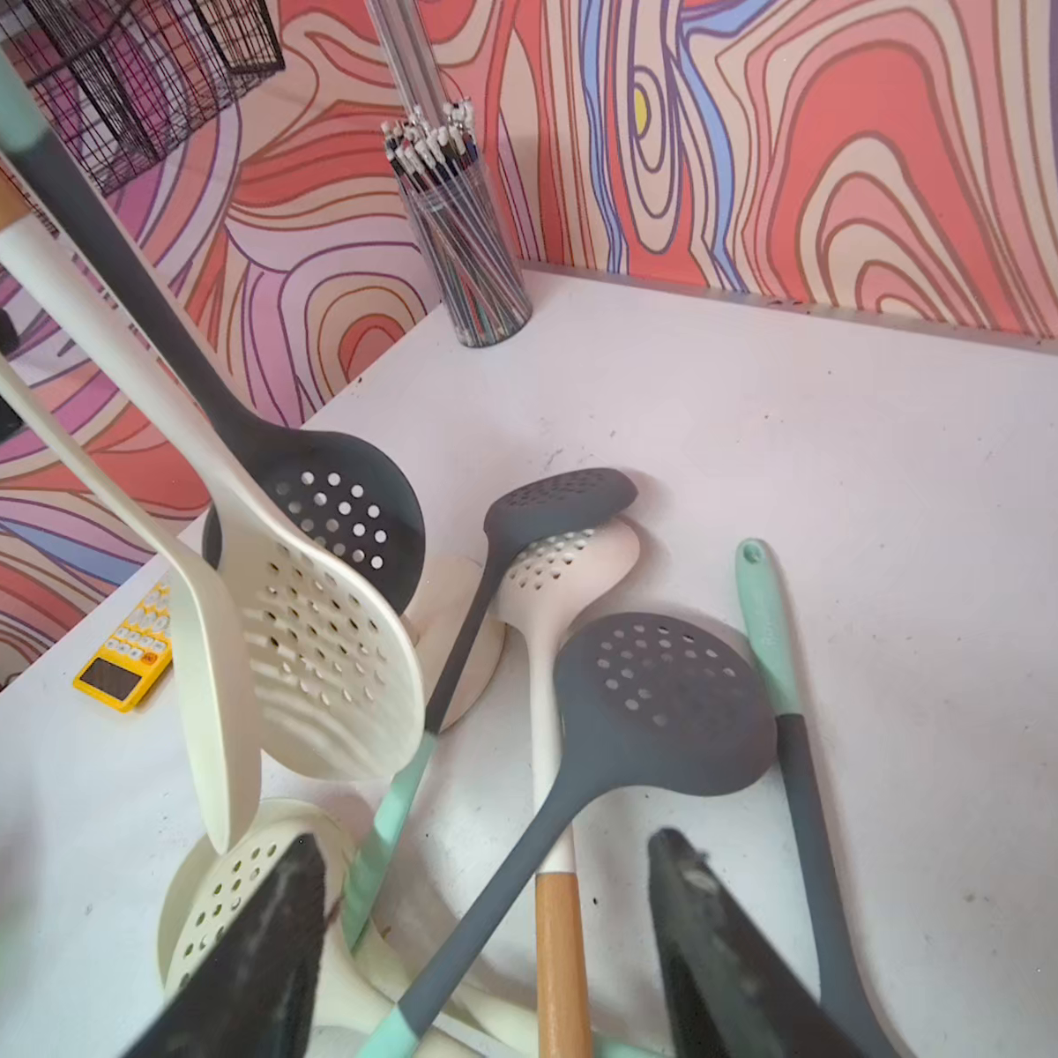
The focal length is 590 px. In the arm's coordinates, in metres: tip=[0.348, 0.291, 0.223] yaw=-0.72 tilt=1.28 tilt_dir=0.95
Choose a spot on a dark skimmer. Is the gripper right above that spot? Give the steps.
Dark skimmer: pixel (663, 704)
Where the gripper would land: (659, 1054)
Offset right in the picture ~ 0.032 m
Offset up in the picture ~ 0.106 m
Picture right, in the arm's axes = (cos(yaw), sin(yaw)) = (cos(-0.72), sin(-0.72)) = (0.752, -0.659)
Picture up, in the arm's axes = (-sin(yaw), cos(yaw)) = (0.659, 0.752)
Move = offset right * picture right + offset up * picture up = 0.032 * (0.752, -0.659) + 0.106 * (0.659, 0.752) = (0.094, 0.059) m
Goal = tip + move = (0.348, 0.291) + (0.094, 0.059) = (0.442, 0.350) m
Length of the move = sqrt(0.094**2 + 0.059**2) = 0.111 m
Lined up (within 0.02 m)? 0.111 >= 0.02, so no
